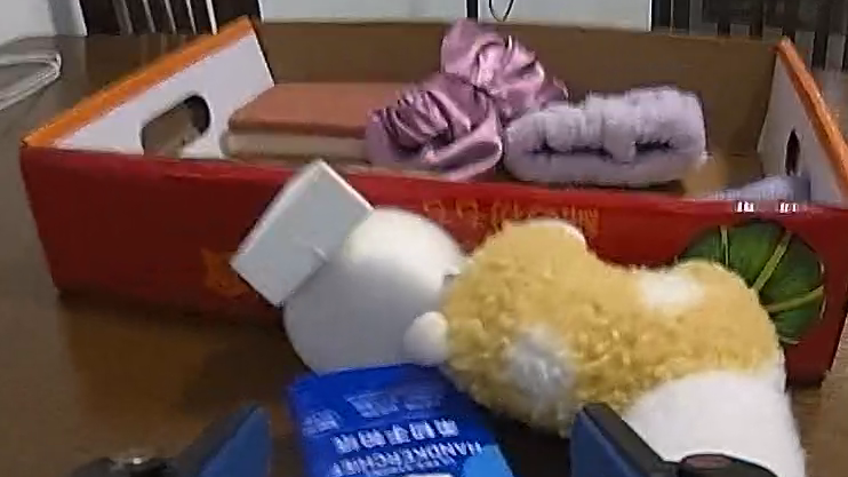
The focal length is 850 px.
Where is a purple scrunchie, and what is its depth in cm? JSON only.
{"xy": [466, 105], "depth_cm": 41.9}
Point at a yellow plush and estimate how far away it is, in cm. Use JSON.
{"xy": [602, 310], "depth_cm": 22.8}
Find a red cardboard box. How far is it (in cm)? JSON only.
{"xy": [148, 214], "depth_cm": 32.4}
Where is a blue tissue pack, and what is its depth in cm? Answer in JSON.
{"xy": [408, 459], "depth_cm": 22.1}
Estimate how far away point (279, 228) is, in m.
0.260
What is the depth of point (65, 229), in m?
0.343
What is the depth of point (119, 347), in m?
0.321
